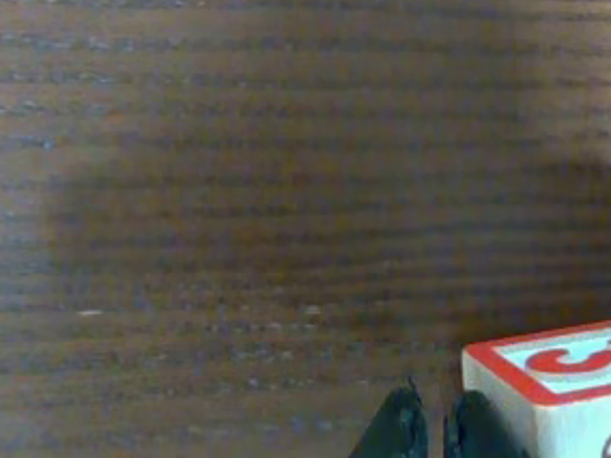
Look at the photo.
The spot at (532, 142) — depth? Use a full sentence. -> Along the camera's viewing axis, the spot at (532, 142) is 10.7 cm out.
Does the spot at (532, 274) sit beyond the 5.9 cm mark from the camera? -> Yes.
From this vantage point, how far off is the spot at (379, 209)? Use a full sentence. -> The spot at (379, 209) has a depth from the camera of 10.7 cm.
